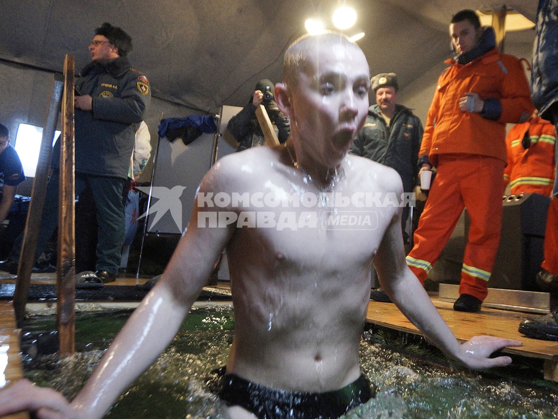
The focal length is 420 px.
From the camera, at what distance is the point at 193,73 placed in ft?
23.9

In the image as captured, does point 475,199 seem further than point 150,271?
No

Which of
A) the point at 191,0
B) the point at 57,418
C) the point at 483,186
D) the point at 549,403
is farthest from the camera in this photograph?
the point at 191,0

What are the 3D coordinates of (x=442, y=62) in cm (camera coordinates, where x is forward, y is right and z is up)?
(694, 266, 239)

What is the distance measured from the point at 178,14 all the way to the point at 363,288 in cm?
613

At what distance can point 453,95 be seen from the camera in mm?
3357

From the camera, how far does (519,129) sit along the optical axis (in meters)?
5.22

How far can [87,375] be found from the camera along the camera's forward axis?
172 cm

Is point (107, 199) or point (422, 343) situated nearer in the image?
point (422, 343)

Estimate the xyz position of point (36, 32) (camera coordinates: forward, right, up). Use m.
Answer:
(6.07, -3.48, 2.54)

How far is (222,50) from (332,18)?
1.94m

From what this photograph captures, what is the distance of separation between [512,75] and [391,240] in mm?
2547

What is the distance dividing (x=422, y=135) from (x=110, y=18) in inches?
182

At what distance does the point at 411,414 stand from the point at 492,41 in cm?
297

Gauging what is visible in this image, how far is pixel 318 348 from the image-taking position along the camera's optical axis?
1150 mm

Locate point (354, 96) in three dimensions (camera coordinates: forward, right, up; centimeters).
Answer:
(108, 19, 29)

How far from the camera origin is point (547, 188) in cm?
476

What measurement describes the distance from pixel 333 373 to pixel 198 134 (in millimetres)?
5211

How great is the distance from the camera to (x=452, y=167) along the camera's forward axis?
3177 mm

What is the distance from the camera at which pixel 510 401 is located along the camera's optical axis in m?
1.58

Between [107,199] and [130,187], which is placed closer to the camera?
[107,199]

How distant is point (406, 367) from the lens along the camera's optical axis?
2056 mm

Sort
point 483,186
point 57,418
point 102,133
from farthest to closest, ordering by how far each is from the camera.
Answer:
point 102,133, point 483,186, point 57,418
